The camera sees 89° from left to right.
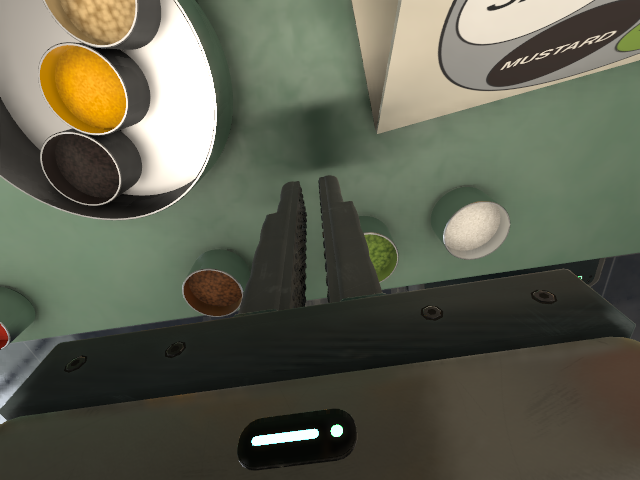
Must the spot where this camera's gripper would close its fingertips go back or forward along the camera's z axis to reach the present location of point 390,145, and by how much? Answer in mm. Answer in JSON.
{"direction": "forward", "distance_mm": 80}

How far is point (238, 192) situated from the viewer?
0.996 ft

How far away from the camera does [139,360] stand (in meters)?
0.07

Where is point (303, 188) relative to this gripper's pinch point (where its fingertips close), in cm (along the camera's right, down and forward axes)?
(-1.1, -2.0, 9.7)

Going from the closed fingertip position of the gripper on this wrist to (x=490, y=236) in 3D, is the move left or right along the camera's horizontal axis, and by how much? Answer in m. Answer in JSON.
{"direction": "right", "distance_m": 0.164}

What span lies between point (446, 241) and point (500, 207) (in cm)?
5.4

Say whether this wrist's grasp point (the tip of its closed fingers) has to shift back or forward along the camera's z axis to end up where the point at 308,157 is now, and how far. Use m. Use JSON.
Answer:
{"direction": "forward", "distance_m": 0.083}

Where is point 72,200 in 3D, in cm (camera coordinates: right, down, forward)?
(-19.6, -3.1, 25.9)

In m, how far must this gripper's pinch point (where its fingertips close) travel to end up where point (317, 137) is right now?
0.10

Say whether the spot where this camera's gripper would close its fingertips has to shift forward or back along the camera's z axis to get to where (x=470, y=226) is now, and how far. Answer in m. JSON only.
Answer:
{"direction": "forward", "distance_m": 0.090}

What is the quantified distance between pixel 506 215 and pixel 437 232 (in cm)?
5.8

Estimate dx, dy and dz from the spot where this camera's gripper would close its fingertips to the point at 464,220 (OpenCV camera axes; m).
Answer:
(0.135, 0.010, 0.088)

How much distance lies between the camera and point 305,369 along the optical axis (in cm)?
6.4

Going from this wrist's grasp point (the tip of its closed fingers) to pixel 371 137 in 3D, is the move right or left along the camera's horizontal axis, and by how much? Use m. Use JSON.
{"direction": "right", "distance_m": 0.049}

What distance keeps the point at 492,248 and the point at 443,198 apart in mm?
63

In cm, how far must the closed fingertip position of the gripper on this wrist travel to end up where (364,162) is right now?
10.6

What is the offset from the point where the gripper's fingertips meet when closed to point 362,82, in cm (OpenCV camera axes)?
(3.9, -9.9, 5.5)

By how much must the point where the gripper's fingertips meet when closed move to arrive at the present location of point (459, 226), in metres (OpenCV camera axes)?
(0.132, 0.015, 0.091)

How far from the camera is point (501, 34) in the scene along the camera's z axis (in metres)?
0.17

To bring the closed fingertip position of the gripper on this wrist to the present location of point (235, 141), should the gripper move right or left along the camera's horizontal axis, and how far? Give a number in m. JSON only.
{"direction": "left", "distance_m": 0.068}
